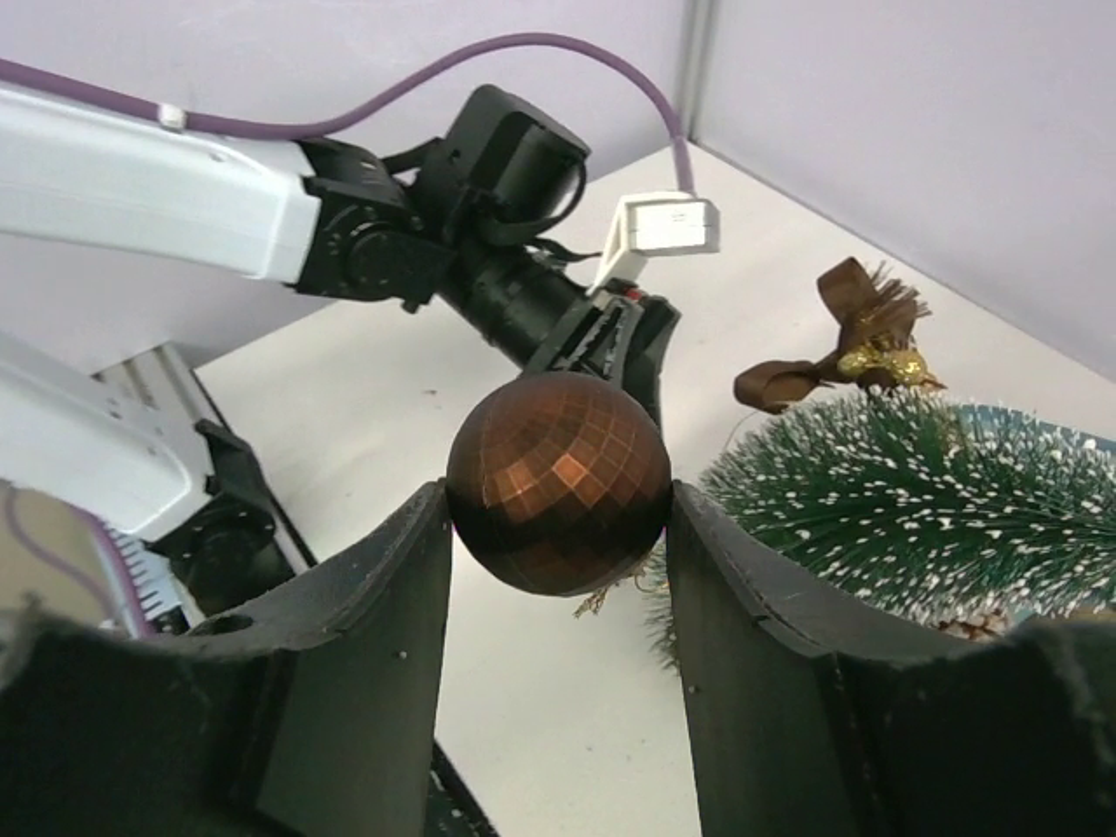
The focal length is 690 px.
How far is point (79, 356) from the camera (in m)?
0.66
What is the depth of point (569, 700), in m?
0.48
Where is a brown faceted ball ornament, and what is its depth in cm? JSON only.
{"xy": [560, 462], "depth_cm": 12.9}
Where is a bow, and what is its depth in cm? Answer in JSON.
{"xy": [877, 309], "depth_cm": 28.8}
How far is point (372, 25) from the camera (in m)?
0.63
